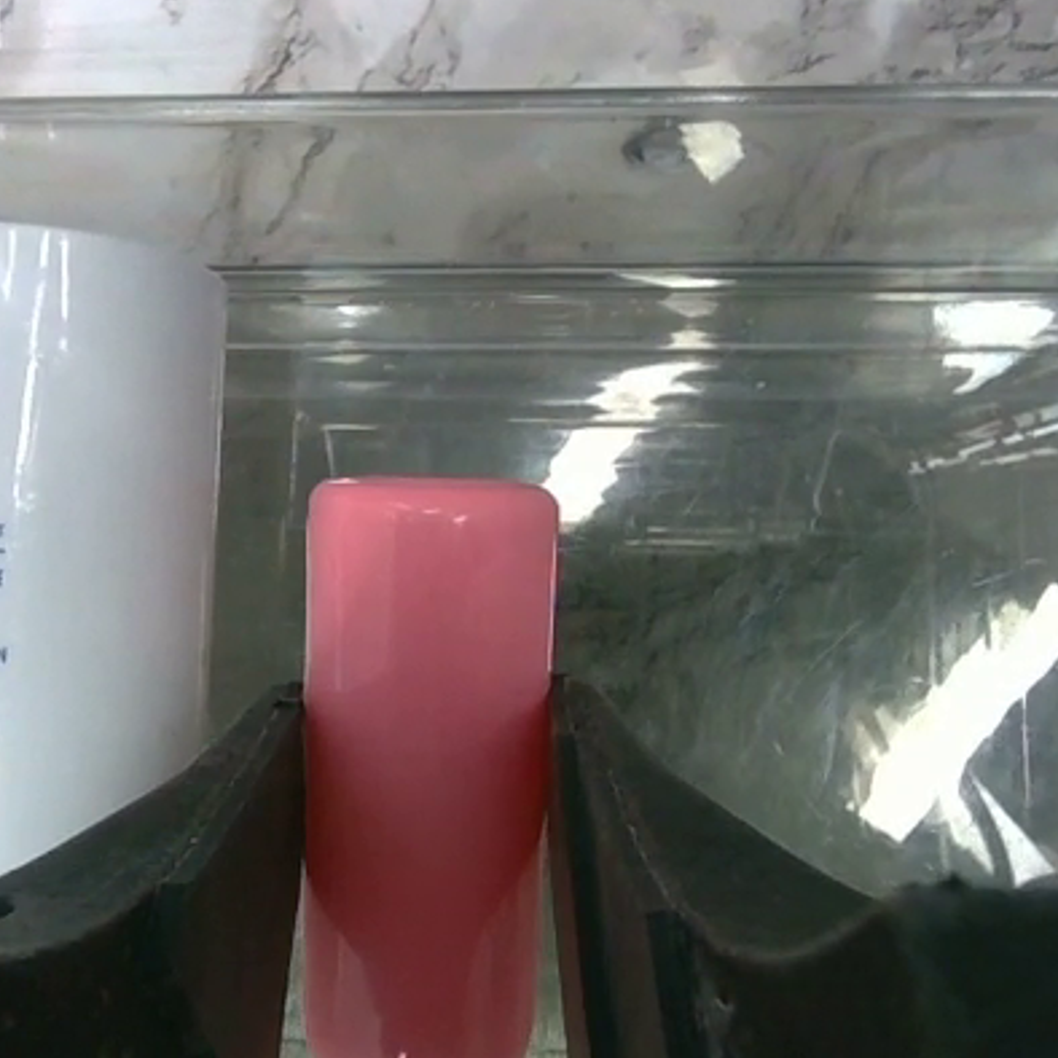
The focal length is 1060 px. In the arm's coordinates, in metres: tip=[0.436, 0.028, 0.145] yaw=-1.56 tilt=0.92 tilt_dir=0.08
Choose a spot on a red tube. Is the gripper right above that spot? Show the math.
Red tube: pixel (433, 570)
Going straight down, the gripper lands at: (445, 714)
Offset right in the picture ~ 0.002 m
Offset up in the picture ~ 0.019 m
Picture right, in the arm's axes = (cos(yaw), sin(yaw)) = (cos(-1.56), sin(-1.56)) = (0.011, -1.000)
Picture up, in the arm's axes = (-sin(yaw), cos(yaw)) = (1.000, 0.011)
Move = offset right * picture right + offset up * picture up = 0.002 * (0.011, -1.000) + 0.019 * (1.000, 0.011) = (0.019, -0.002) m
Target = tip + move = (0.436, 0.028) + (0.019, -0.002) = (0.455, 0.026) m
Length of the move = sqrt(0.019**2 + (-0.002)**2) = 0.019 m
Lined up (within 0.02 m)? 0.019 < 0.02, so yes
